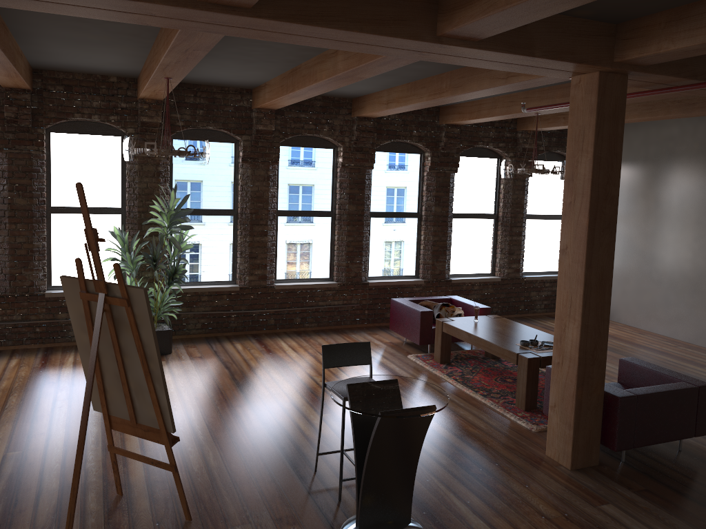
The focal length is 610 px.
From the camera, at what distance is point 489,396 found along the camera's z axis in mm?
6366

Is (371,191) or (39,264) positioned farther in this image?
(371,191)

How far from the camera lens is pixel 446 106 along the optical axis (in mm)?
9235

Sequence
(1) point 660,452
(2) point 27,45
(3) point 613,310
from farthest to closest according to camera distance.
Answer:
(3) point 613,310 > (2) point 27,45 > (1) point 660,452

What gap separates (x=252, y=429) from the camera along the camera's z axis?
5.35 metres

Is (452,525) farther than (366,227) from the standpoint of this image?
No

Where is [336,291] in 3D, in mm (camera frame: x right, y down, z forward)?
(-241, 825, 9084)

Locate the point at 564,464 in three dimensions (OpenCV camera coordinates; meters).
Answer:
(1.68, 1.82, 4.85)

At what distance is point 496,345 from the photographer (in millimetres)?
6398

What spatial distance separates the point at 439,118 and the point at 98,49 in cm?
515

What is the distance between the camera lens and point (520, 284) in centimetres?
1039

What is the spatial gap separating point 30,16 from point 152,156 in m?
1.44

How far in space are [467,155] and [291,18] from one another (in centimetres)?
681

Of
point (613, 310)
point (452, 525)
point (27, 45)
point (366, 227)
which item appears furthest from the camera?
point (613, 310)

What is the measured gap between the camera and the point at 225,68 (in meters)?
6.75

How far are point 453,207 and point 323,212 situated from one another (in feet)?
7.45

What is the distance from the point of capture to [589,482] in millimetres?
4614

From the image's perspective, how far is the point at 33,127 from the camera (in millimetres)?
7303

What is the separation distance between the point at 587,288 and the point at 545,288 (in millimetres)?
6158

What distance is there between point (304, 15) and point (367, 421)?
248 centimetres

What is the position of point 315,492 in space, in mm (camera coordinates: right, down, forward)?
(-265, 1812, 4311)

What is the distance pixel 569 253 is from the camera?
4.80m

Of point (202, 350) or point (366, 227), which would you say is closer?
point (202, 350)
